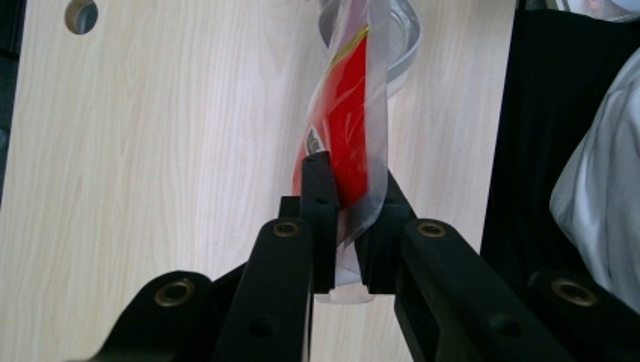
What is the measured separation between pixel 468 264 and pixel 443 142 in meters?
0.303

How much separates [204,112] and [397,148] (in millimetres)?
228

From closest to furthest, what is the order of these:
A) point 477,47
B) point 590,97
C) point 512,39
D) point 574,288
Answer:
point 574,288
point 477,47
point 590,97
point 512,39

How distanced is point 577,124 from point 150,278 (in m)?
0.544

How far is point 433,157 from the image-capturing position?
346 millimetres

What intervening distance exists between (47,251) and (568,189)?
642mm

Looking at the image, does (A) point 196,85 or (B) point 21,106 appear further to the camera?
(B) point 21,106

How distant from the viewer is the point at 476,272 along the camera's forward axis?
6.3cm

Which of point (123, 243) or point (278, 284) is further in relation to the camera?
point (123, 243)

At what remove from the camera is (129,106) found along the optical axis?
1.325 feet

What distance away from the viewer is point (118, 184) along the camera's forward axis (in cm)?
40.4

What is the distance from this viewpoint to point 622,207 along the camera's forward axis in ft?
1.069

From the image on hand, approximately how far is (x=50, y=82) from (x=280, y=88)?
0.309m

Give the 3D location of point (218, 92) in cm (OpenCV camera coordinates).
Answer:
(-12.0, -10.5, 38.6)

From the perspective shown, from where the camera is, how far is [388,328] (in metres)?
0.352

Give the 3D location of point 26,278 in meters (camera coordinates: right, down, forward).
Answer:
(-0.381, 0.126, 0.423)

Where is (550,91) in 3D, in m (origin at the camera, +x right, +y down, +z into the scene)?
(0.281, -0.110, 0.397)

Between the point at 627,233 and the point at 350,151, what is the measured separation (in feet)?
1.227

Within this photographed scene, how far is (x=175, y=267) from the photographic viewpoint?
39.1cm

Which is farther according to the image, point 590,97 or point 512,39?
point 512,39

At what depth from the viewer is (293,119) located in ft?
1.214

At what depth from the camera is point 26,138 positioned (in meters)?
0.427

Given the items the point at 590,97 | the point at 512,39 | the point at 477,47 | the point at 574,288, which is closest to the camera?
the point at 574,288
